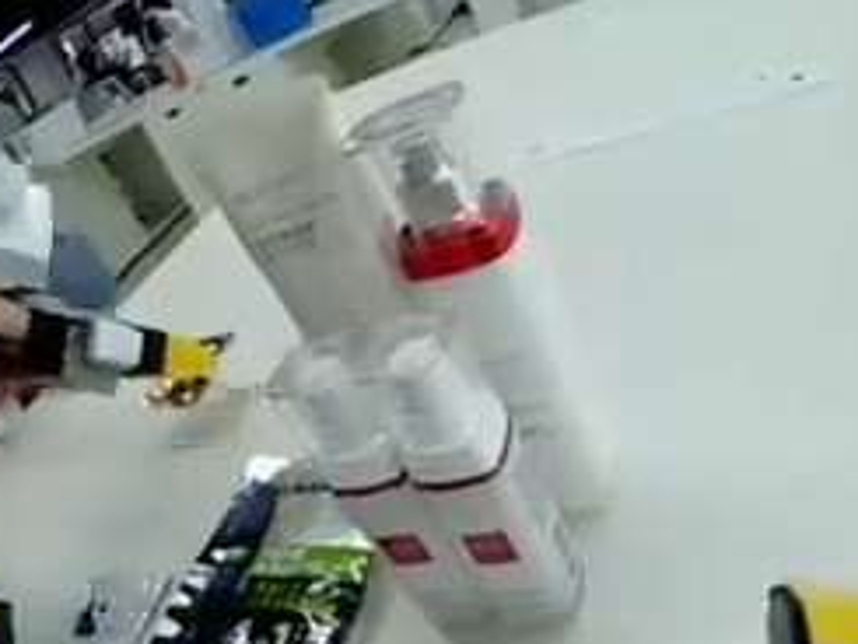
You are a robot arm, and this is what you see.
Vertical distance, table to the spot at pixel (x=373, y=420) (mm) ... 101
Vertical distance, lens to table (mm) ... 215
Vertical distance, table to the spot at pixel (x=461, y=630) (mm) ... 0
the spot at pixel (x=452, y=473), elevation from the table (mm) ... 83
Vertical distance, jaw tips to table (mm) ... 114
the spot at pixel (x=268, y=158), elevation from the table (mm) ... 167
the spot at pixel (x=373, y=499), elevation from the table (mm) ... 76
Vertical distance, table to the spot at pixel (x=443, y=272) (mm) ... 118
